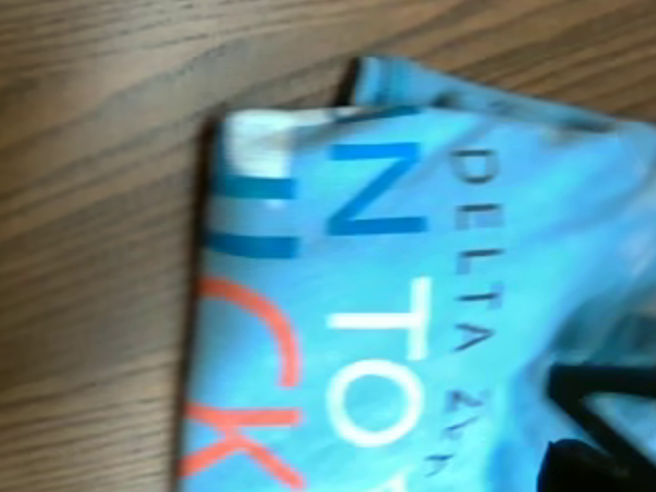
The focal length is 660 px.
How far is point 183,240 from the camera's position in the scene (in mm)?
261

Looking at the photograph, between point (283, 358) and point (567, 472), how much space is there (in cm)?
18.4

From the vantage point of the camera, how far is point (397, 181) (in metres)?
0.271

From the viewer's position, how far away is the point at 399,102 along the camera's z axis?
0.267 metres

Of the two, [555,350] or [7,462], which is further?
[555,350]

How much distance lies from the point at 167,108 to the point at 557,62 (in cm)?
17.0

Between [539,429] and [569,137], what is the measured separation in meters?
0.133

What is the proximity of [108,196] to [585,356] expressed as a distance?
0.220m

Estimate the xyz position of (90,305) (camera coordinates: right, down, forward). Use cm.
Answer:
(-9.5, 2.4, 25.4)

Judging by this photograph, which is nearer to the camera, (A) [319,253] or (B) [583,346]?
(A) [319,253]

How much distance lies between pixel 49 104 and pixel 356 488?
0.667ft

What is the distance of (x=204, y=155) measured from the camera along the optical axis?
255 millimetres

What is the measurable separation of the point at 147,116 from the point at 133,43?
0.027 m

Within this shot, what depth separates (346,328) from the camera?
27.5 cm

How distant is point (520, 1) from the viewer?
28.6 cm

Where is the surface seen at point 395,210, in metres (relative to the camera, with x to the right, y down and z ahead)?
(0.026, -0.014, 0.272)

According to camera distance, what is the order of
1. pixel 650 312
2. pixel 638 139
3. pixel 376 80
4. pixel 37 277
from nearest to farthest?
pixel 37 277, pixel 376 80, pixel 638 139, pixel 650 312

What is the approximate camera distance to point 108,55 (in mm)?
233

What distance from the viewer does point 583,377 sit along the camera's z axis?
0.832 feet

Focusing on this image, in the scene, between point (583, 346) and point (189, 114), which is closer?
point (189, 114)

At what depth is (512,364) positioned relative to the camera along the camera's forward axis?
31.1 centimetres

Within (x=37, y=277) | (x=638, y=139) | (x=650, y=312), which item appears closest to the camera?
(x=37, y=277)

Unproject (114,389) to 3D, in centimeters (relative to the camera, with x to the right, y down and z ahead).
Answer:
(-8.9, 6.0, 26.6)
